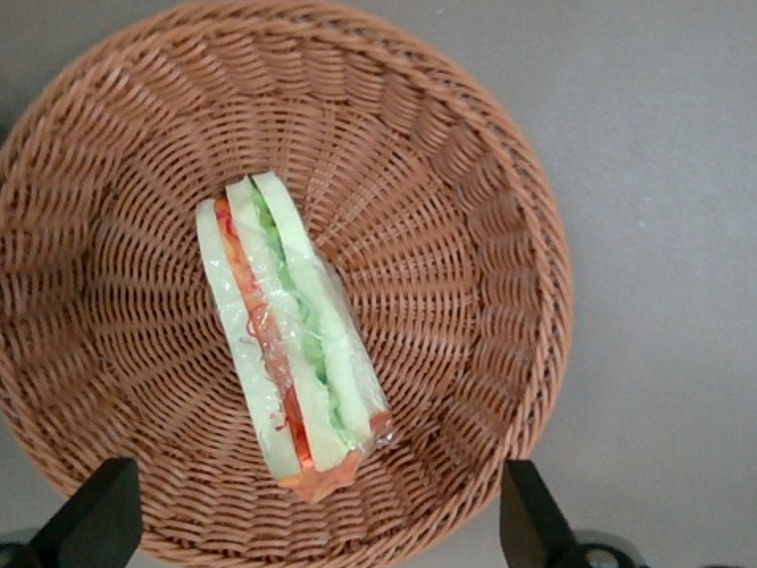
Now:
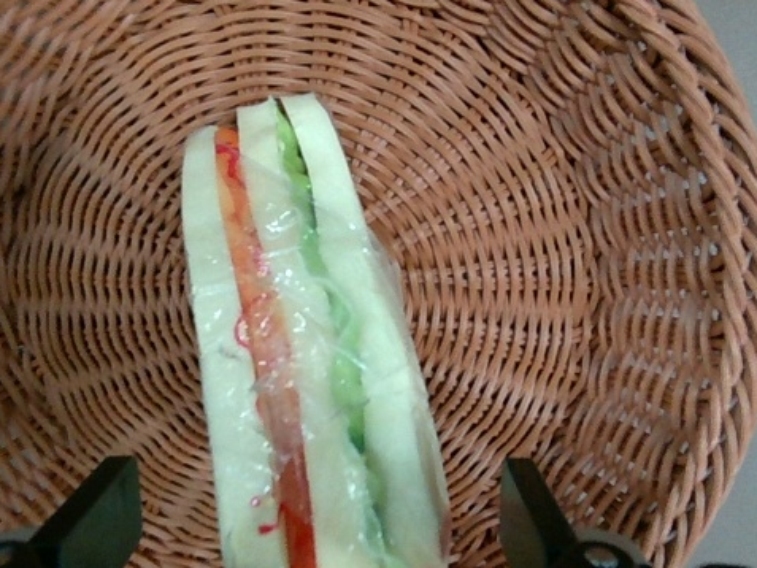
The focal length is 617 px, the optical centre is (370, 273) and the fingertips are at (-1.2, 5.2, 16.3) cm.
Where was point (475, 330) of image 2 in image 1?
[400, 305]
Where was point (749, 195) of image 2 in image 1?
[542, 205]
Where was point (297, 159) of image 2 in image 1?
[268, 216]
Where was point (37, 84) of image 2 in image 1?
[90, 184]
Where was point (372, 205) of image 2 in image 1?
[320, 234]
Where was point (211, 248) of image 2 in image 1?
[224, 280]
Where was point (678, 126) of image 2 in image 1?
[495, 166]
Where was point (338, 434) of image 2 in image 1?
[310, 375]
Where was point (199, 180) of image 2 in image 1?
[209, 237]
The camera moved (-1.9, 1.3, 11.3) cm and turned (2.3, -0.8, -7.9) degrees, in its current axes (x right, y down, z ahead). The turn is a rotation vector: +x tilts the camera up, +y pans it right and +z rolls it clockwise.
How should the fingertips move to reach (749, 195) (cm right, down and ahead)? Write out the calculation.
In image 1: (542, 205)
Lens distortion: small
Without the rotation = (542, 205) rotated by (-2.3, 0.8, 7.9) degrees = (557, 255)
Parallax in x = 557 - 749 = -192 px
Pixels from centre = 557 - 370 = 187 px
Depth = (focal length * move right - pixels from centre * move ahead) / parallax = (617 * (-1.9) - 187 * 11.3) / (-192) = (-1172.3 - 2113.1) / (-192) = -3285.4 / (-192) = 17.1 cm
Right of the camera = (x - centre x) * depth / focal length = (749 - 370) * 17.1 / 617 = 10.5 cm
Down from the camera = (y - centre y) * depth / focal length = (195 - 273) * 17.1 / 617 = -2.2 cm
From the fingertips = (right, down, depth) - fingertips = (10.5, -2.2, 17.1) - (-1.2, 5.2, 16.3) = (11.7, -7.4, 0.8) cm
Between the fingers? no
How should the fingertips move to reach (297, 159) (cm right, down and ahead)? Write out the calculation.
In image 1: (268, 216)
Lens distortion: small
Without the rotation = (268, 216) rotated by (-2.3, 0.8, 7.9) degrees = (284, 228)
Parallax in y = 228 - 159 = 69 px
Pixels from centre = 228 - 273 = -45 px
Depth = (focal length * move down - pixels from centre * move ahead) / parallax = (617 * 1.3 - (-45) * 11.3) / 69 = (802.1 - (-508.5)) / 69 = 1310.6 / 69 = 19.0 cm
Right of the camera = (x - centre x) * depth / focal length = (297 - 370) * 19.0 / 617 = -2.2 cm
Down from the camera = (y - centre y) * depth / focal length = (159 - 273) * 19.0 / 617 = -3.5 cm
From the fingertips = (right, down, depth) - fingertips = (-2.2, -3.5, 19.0) - (-1.2, 5.2, 16.3) = (-1.0, -8.7, 2.7) cm
Between the fingers? no
